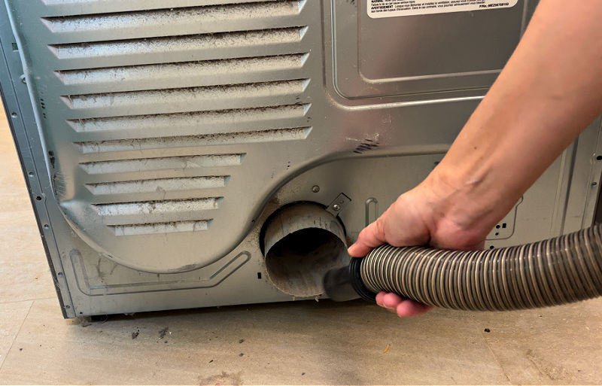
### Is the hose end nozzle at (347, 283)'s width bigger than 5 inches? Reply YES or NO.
NO

